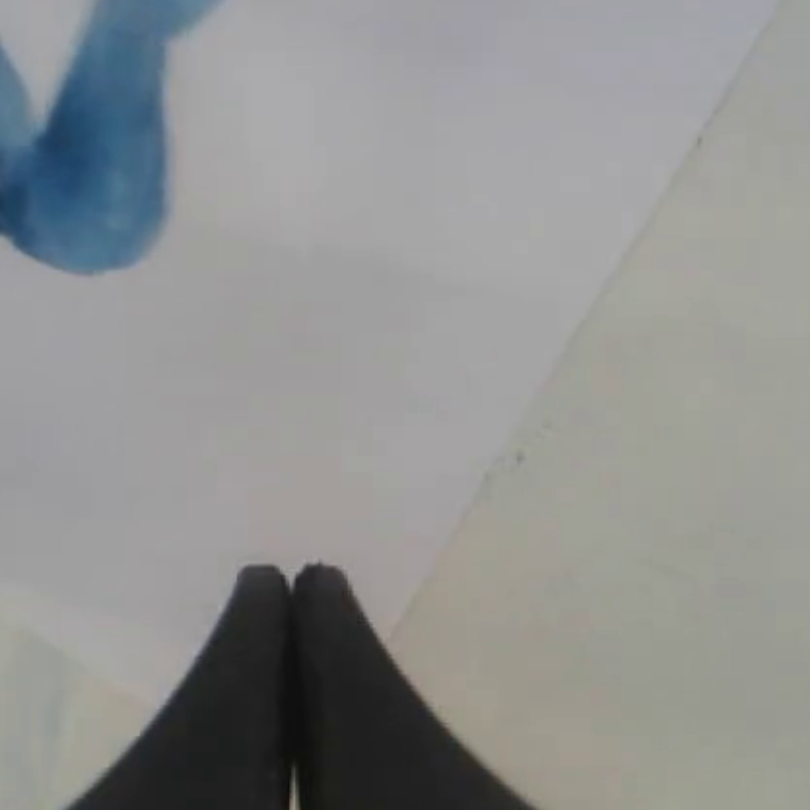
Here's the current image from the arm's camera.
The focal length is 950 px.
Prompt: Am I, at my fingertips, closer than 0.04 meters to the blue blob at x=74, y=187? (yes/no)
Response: No

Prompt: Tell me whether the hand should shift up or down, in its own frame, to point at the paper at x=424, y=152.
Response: Up

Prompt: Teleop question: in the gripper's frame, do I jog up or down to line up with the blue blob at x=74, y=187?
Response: Up

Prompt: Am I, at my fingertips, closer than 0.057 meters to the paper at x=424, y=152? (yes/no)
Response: No

